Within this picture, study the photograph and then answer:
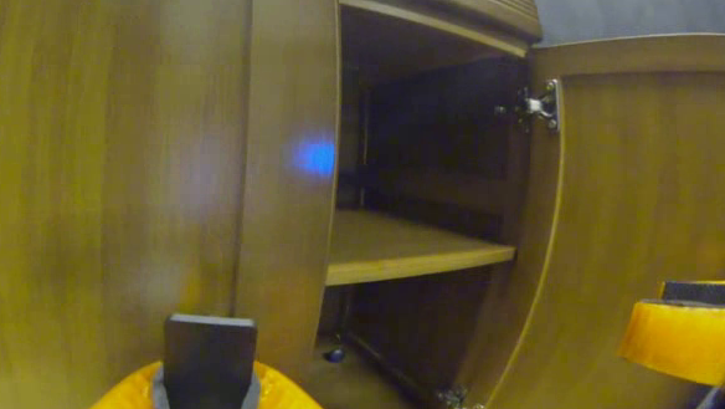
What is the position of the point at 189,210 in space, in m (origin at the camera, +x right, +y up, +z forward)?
(-0.064, -0.003, 0.136)

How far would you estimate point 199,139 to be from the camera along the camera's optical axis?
0.133 m

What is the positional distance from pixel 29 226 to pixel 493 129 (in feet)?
1.368

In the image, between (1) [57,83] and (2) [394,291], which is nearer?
(1) [57,83]

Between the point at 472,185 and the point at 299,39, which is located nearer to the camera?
the point at 299,39

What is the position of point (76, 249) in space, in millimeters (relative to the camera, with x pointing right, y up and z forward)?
(-112, -23, 127)

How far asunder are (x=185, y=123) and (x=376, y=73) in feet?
1.495

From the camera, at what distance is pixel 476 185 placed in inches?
17.33

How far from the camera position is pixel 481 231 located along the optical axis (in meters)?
0.432

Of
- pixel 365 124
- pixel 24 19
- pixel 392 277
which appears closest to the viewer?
pixel 24 19

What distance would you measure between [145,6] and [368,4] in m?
0.177

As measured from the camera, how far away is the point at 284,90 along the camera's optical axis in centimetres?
13.6

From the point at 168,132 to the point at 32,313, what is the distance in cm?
11.6

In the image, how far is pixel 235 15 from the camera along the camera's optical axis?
0.128 meters

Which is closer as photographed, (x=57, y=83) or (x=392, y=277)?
(x=57, y=83)

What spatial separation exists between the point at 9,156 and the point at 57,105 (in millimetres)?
35

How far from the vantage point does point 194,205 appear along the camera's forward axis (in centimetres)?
13.7

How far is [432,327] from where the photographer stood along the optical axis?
1.609 ft

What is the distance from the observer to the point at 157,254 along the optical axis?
0.445 ft

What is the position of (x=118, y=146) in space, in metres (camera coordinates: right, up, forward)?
(-0.090, 0.025, 0.126)

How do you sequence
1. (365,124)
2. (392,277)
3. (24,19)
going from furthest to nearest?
(365,124)
(392,277)
(24,19)

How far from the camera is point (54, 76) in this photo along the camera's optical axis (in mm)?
114

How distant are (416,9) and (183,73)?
0.717 ft
